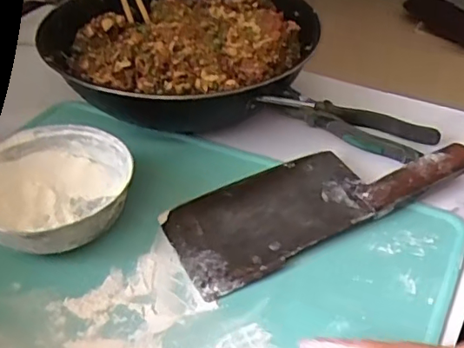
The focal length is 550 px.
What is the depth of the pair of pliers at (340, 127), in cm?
62.1
